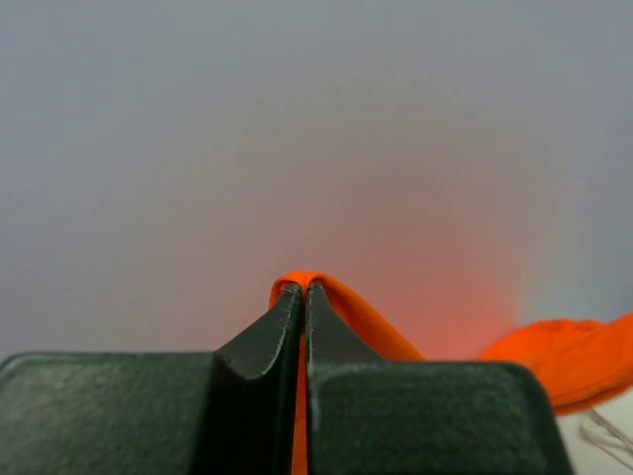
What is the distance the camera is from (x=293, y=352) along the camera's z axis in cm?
9.2

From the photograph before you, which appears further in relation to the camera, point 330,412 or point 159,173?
point 159,173

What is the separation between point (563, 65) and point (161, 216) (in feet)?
1.840

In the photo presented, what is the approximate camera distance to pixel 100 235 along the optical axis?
0.362m

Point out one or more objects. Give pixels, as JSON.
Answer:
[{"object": "orange-red t-shirt", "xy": [579, 351]}]

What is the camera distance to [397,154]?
46.4 cm

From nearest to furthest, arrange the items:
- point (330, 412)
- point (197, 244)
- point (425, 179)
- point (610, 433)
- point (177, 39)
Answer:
point (330, 412) → point (177, 39) → point (197, 244) → point (425, 179) → point (610, 433)

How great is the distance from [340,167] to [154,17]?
0.227 metres

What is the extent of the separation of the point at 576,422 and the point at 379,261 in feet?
1.789

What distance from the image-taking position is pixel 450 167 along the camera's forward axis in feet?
1.655

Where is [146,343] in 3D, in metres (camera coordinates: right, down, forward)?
(-0.191, 0.112, 0.415)

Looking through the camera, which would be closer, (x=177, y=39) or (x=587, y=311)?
(x=177, y=39)

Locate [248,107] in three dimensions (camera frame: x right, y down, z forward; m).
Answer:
(-0.073, -0.131, 0.378)

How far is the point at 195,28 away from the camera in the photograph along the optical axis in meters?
0.337

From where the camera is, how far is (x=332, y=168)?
0.436 metres

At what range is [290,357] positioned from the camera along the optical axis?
0.285 ft

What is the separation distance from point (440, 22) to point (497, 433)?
0.494 meters

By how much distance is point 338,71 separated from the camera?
40.2cm
